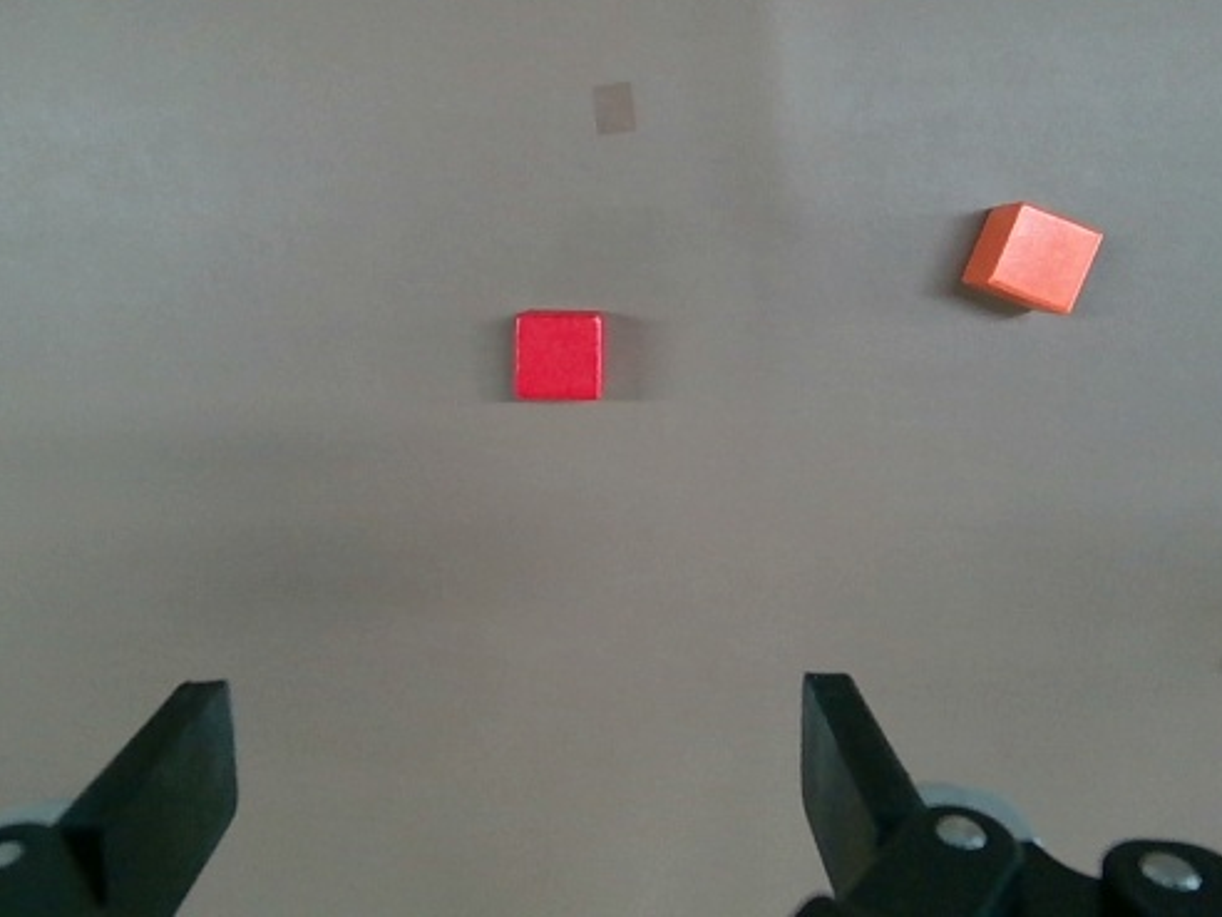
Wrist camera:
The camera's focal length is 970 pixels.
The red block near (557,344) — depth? 21.7 in.
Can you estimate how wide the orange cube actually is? 2.4 in.
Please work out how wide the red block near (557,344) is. 2.0 in.
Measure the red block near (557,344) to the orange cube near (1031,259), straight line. 10.6 in.
